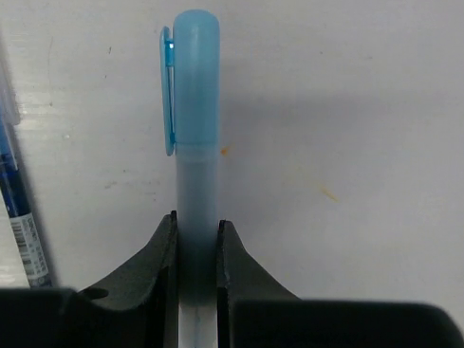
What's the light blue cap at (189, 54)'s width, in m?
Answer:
0.018 m
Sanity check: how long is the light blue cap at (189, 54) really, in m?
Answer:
0.039 m
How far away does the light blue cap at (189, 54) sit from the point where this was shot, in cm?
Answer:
10.7 cm
